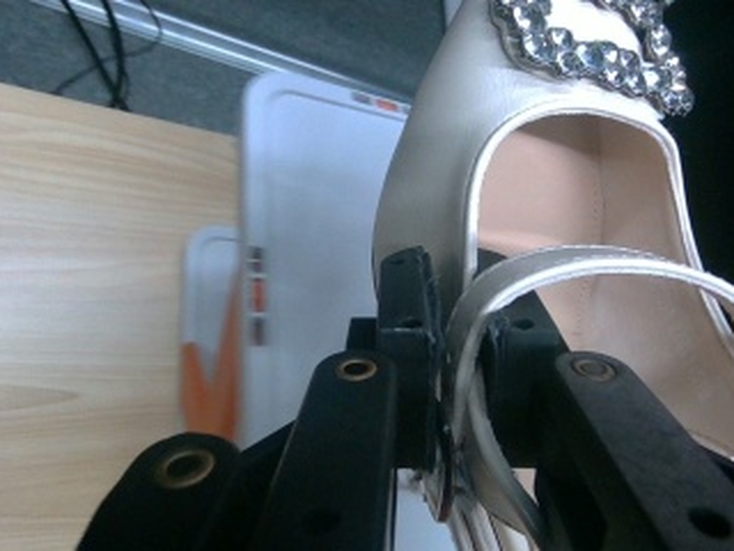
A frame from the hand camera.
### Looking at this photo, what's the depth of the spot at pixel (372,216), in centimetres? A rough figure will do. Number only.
21

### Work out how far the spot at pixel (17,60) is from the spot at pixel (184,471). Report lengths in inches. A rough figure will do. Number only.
46

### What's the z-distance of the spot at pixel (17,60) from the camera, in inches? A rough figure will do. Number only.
38

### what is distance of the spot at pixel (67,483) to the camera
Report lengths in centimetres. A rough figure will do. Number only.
28

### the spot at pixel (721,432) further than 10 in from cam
nope

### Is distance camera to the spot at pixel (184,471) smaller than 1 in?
nope

